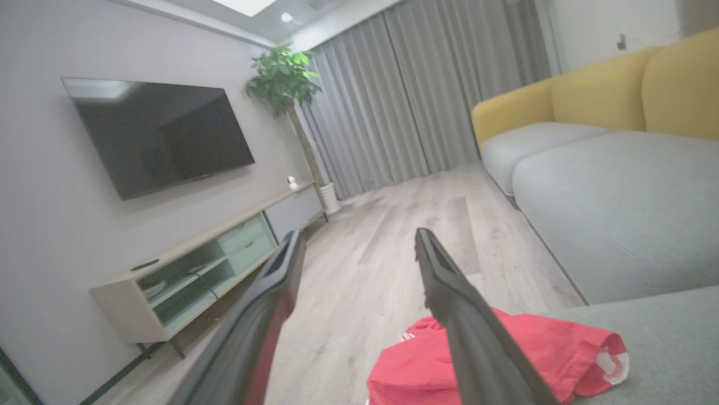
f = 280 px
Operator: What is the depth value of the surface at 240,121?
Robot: It's roughly 270 cm from the lens.
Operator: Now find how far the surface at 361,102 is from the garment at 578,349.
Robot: That's roughly 379 cm.
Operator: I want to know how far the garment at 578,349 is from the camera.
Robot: 30 cm or so.
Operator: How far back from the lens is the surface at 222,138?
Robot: Maybe 234 cm.
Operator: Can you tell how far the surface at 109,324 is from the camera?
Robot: 142 cm.
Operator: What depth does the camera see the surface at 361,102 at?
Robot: Around 369 cm.
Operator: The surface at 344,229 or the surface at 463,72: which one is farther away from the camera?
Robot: I think the surface at 463,72.
